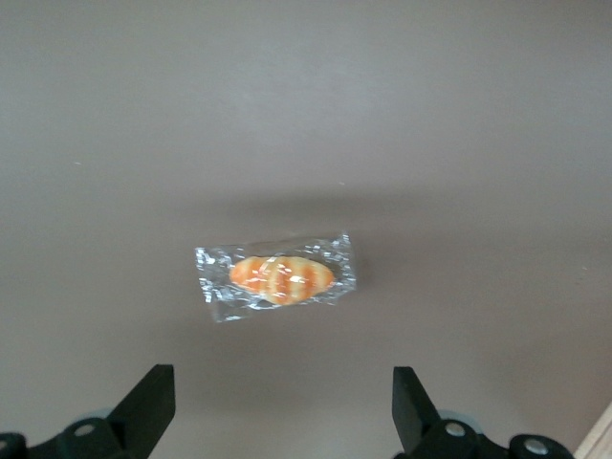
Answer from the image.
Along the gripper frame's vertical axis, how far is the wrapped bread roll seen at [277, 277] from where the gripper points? 5.0 cm down
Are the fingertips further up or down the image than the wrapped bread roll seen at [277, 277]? Down
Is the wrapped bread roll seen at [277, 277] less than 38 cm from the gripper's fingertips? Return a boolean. True
